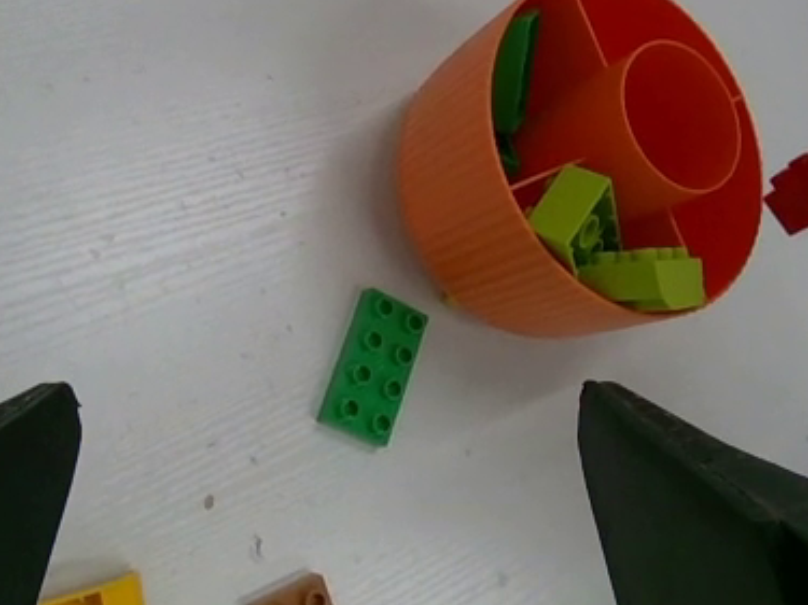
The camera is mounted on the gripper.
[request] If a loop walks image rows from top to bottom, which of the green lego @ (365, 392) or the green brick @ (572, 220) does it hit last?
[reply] The green lego
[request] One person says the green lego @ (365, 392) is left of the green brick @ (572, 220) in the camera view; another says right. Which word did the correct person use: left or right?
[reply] Left
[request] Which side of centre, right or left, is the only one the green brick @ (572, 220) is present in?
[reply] Right
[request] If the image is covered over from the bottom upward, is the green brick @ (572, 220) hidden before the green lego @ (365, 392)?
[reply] No
